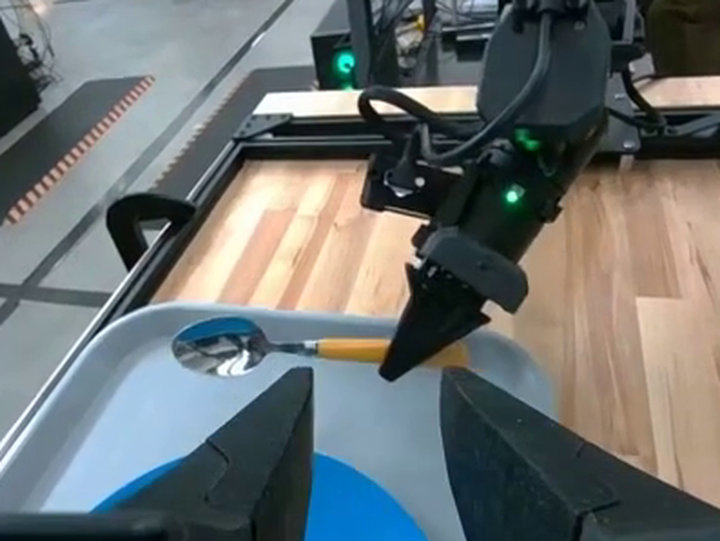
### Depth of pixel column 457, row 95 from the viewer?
Looks like 75.8 cm.

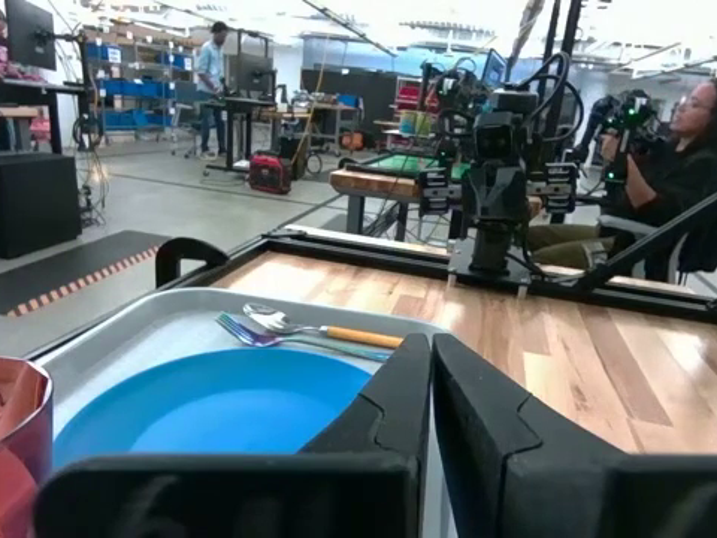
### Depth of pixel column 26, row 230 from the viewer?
Looks like 318.0 cm.

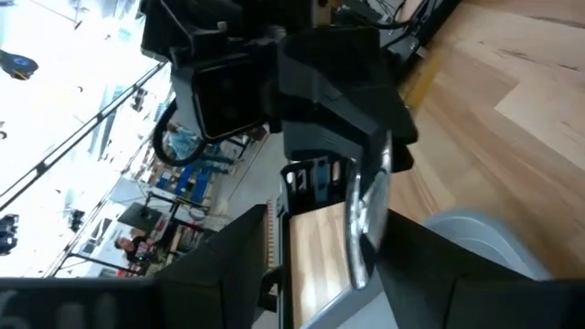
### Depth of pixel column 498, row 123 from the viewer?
Looks like 29.4 cm.

